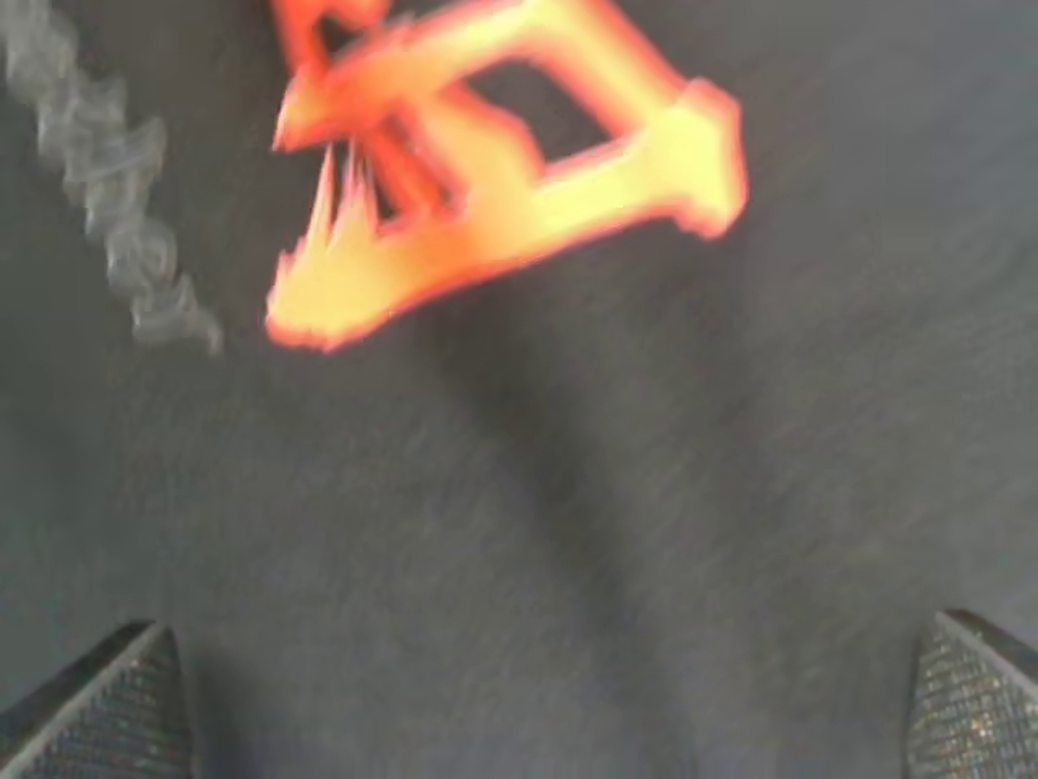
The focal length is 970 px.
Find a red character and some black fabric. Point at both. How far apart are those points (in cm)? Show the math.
Red character: at (484, 206), depth ≈ 11.2 cm
Black fabric: at (633, 512), depth ≈ 12.1 cm
Offset in the image plane ≈ 4.0 cm
Depth offset = 12.1 - 11.2 = 0.9 cm
Straight-line distance = √(offset in the image plane² + depth offset²) = √(4.0² + 0.9²) = 4.1 cm
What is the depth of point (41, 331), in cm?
12.0
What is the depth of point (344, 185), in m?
0.113
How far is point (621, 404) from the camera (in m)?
0.118
